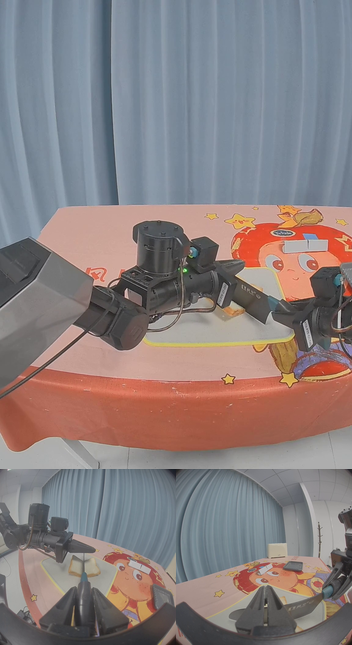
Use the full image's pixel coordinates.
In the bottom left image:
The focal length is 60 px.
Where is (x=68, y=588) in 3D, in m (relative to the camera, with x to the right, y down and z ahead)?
(-0.048, 0.079, 0.135)

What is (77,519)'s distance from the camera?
3.852ft

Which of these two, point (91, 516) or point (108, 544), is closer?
point (108, 544)

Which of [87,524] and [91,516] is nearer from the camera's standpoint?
[91,516]

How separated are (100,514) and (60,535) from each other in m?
0.971

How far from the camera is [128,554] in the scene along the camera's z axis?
14.48 inches

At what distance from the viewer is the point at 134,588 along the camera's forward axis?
5.84 inches

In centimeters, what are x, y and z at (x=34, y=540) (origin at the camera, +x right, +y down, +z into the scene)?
(-14.4, -4.5, 12.1)

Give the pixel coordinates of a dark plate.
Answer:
(162, 596)

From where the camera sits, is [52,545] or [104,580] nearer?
[52,545]

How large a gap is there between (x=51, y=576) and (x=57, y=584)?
3.5 cm

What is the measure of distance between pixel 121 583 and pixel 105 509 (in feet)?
3.401

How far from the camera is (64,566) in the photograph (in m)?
0.198

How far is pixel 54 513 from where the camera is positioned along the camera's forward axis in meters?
1.462

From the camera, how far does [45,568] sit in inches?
6.96

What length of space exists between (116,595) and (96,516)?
3.616ft

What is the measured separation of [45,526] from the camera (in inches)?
5.13

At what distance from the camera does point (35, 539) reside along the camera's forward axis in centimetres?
12.0

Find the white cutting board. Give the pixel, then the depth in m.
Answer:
[59,576], 0.160 m
